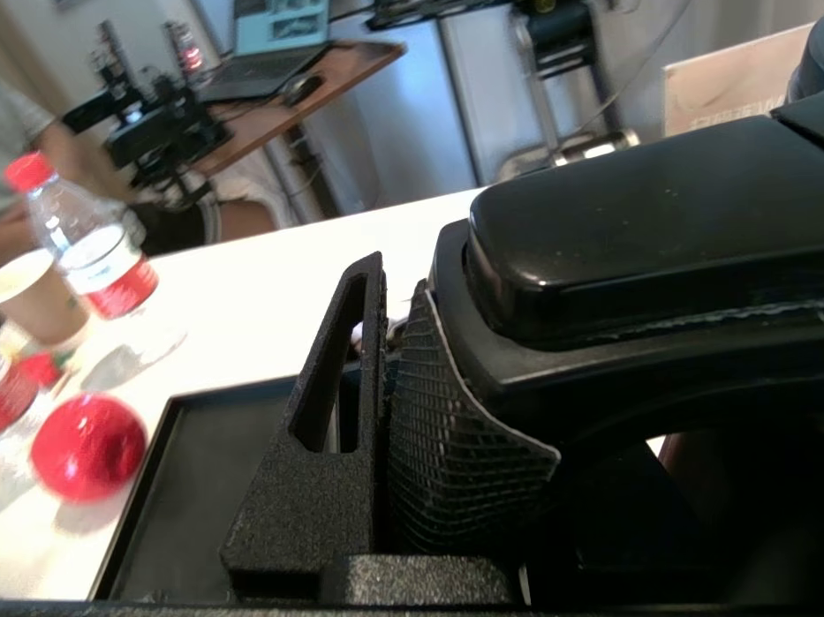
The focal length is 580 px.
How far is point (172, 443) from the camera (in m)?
0.467
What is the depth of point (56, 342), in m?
0.612
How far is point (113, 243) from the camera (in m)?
0.505
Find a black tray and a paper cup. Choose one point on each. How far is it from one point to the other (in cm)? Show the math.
Black tray: at (215, 430), depth ≈ 46.3 cm
Paper cup: at (26, 291), depth ≈ 57.1 cm
Gap across the image ≈ 25.1 cm
Depth gap = 57.1 − 46.3 = 10.8 cm
Straight-line distance = √(gap across the image² + depth gap²) = √(25.1² + 10.8²) = 27.3 cm
